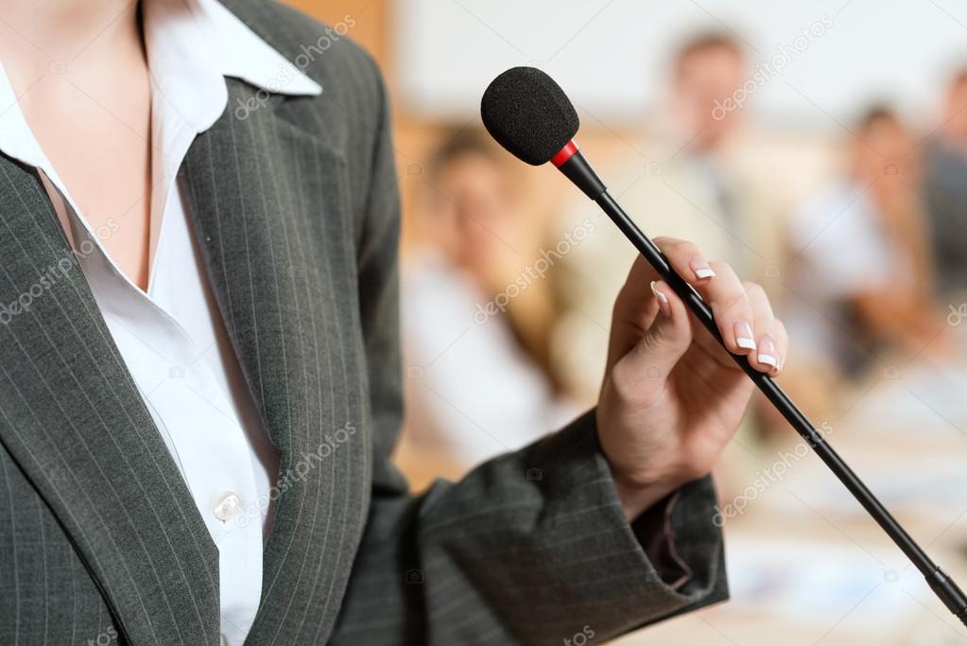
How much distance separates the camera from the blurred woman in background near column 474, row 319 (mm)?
It's about 2944 mm away.
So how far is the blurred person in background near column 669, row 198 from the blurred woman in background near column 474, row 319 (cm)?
Best guess: 45.8 cm.
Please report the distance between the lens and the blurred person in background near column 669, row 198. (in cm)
About 272.6 cm.
